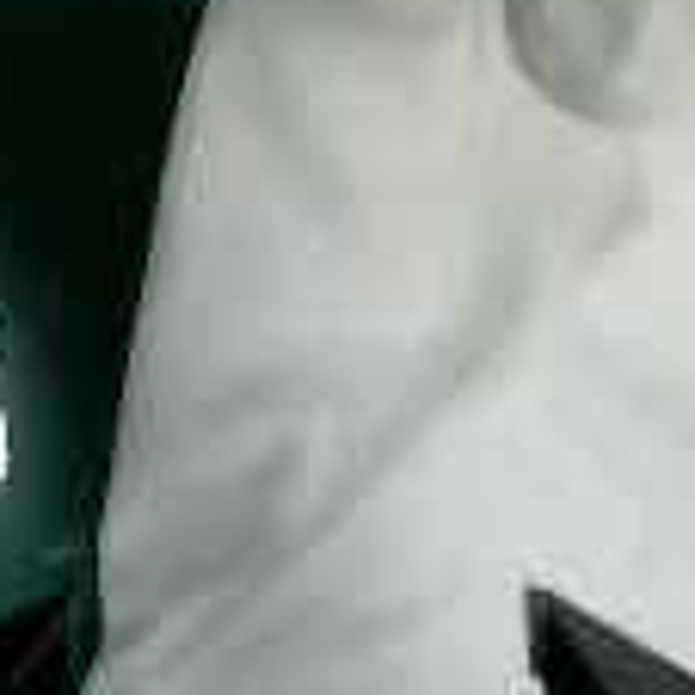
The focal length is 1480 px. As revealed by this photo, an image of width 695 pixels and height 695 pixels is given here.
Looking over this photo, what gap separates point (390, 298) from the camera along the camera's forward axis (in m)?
0.303

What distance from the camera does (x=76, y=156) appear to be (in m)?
0.289

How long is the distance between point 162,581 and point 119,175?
0.091 meters

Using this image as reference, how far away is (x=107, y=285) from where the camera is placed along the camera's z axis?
0.984ft

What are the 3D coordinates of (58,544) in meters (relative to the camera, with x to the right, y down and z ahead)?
(-0.062, 0.043, 0.316)

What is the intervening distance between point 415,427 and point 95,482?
0.227ft

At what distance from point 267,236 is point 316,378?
0.033 m

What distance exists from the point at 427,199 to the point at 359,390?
1.69 inches

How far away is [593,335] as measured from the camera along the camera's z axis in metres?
0.313

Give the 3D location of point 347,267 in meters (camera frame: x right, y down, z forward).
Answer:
(0.000, -0.016, 0.298)

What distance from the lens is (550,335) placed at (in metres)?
0.311

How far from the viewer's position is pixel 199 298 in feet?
0.977

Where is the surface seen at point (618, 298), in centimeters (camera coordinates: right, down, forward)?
(5.6, -1.0, 30.9)

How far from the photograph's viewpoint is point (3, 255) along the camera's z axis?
11.51 inches

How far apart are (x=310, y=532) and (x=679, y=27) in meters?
0.127

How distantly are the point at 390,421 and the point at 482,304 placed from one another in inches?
1.25

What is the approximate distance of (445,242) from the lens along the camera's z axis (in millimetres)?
302

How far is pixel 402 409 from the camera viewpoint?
1.029 ft
